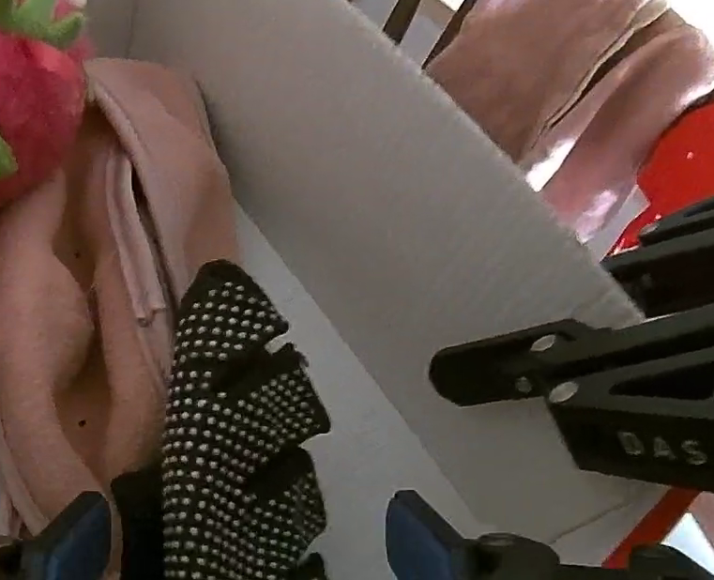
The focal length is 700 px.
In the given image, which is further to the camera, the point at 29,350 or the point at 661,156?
the point at 661,156

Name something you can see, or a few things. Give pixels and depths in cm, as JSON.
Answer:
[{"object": "black dotted glove", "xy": [247, 464], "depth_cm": 18.7}]

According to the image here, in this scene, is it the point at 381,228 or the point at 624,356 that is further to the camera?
the point at 381,228

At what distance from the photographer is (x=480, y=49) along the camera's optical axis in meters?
0.65

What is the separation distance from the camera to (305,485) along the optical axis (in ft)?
0.67

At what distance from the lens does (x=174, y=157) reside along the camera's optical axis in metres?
0.25

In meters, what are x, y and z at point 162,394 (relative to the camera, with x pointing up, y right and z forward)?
(-0.031, -0.057, 0.200)

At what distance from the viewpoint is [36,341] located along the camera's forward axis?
192 mm

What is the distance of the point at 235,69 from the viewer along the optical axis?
0.914 ft

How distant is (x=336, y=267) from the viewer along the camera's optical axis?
28.3 centimetres

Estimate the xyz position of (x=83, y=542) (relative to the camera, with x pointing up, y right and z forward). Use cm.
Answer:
(-4.6, -4.9, 11.6)

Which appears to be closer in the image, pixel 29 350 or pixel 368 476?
pixel 29 350

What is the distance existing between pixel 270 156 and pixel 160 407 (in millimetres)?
127

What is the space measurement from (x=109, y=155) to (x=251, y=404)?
0.11m

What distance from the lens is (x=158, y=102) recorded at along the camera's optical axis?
0.27m

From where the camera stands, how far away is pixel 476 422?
249 millimetres

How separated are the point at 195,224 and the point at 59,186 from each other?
0.05 metres

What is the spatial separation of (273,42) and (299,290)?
0.343ft
